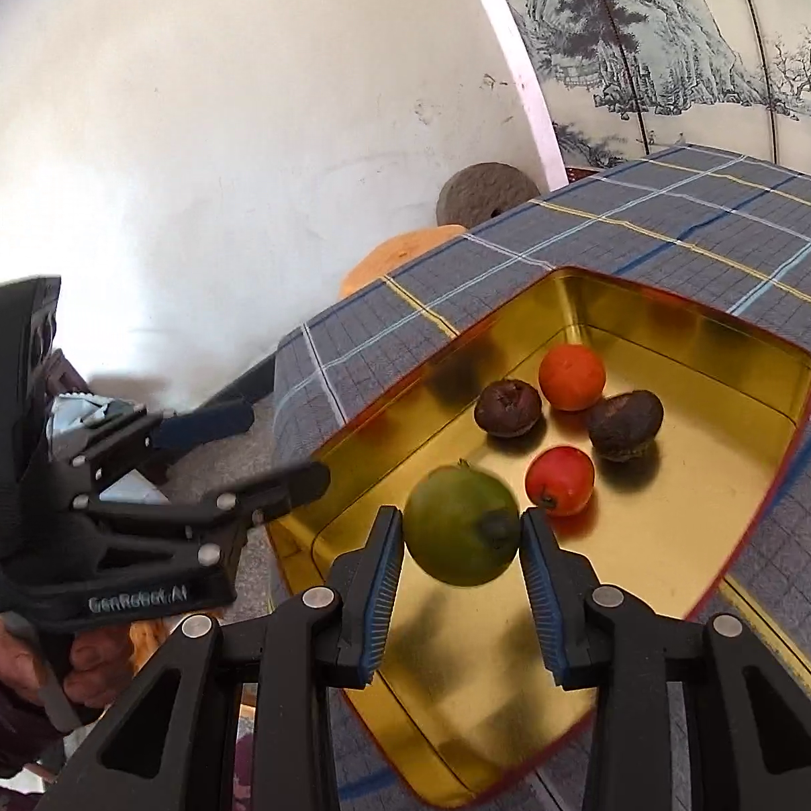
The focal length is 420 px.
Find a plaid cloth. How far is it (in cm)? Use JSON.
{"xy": [768, 276], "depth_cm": 24.9}
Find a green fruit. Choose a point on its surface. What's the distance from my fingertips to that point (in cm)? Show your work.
Where the fingertips would meet: pixel (461, 526), depth ≈ 12.9 cm
Green fruit: pixel (462, 518), depth ≈ 10.3 cm
Ahead = object depth - fingertip depth = 10.3 - 12.9 = -2.6 cm
Right of the fingertips ≈ 0.0 cm
Down from the fingertips ≈ -1.0 cm
Distance = √(ahead² + right² + down²) = √((-2.6)² + 0.0² + (-1.0)²) = 2.8 cm
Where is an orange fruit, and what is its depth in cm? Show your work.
Location: (570, 370)
Edge pixels: (538, 377), (605, 377)
Span in the image = 605 - 538 = 67 px
Real span ≈ 3.7 cm
Distance from the camera = focal length · real span / span in the image = 420 · 3.7 / 67 = 23.2 cm
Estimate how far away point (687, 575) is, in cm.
14.8
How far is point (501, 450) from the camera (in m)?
0.233
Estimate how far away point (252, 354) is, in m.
1.582
